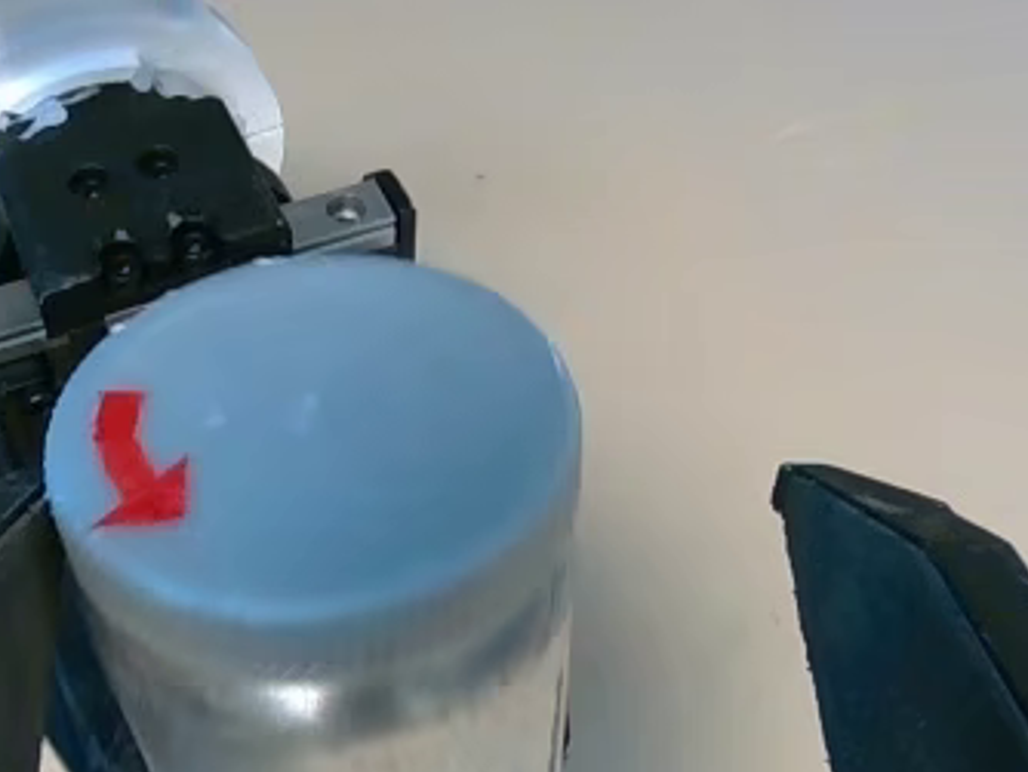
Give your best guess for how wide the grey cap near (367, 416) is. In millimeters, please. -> About 49 mm, judging by the image.
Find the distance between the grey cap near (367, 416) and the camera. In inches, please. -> Its depth is about 4.6 in.
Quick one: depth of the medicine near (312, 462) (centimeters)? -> Roughly 11.3 cm from the viewpoint.
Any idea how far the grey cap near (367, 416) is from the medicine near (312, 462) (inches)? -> ~0.3 in
